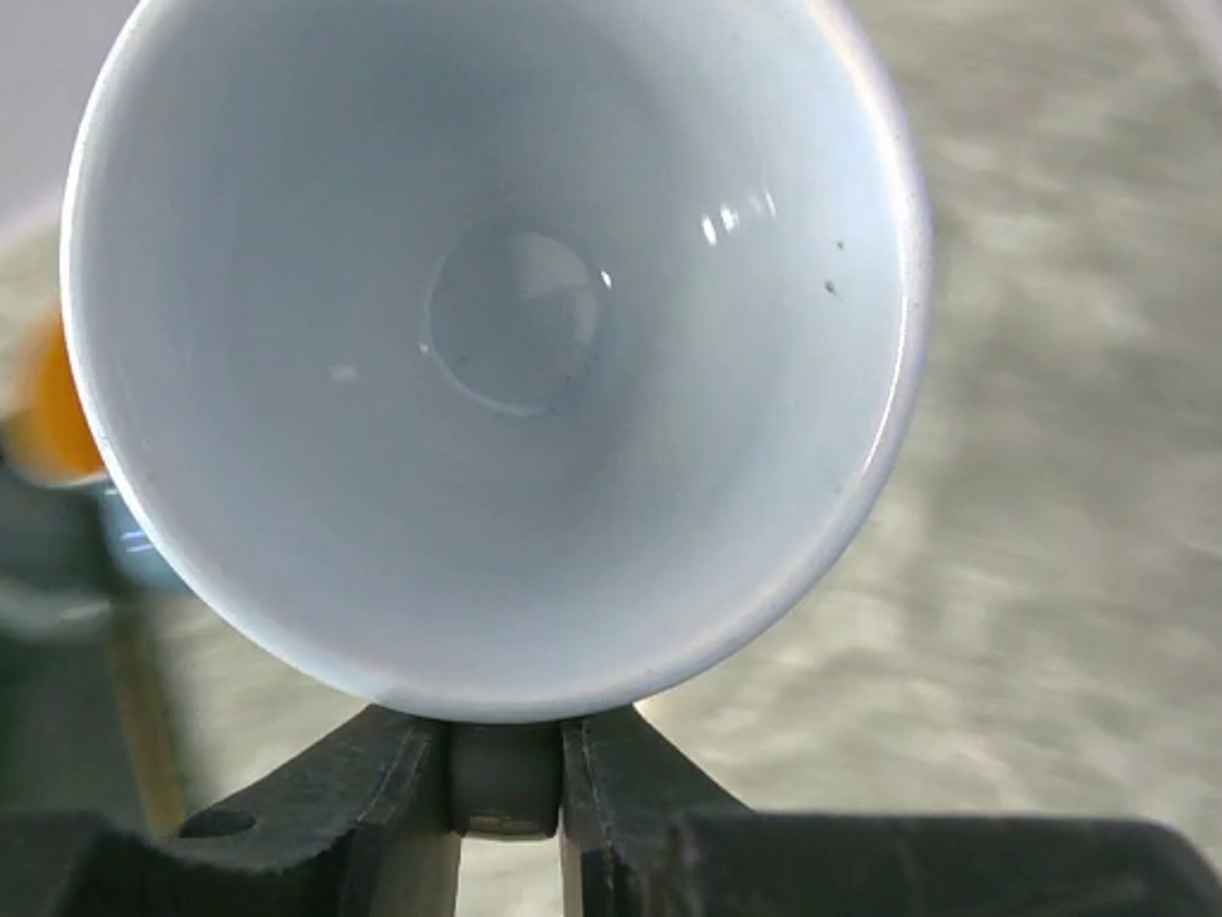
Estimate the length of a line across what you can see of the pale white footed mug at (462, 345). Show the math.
True size ≈ 8.4 cm
Edge pixels: (70, 345), (922, 345)
Size in the image = 922 - 70 = 852 px
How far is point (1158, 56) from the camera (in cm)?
34.9
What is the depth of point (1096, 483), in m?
0.34
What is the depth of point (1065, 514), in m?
0.34
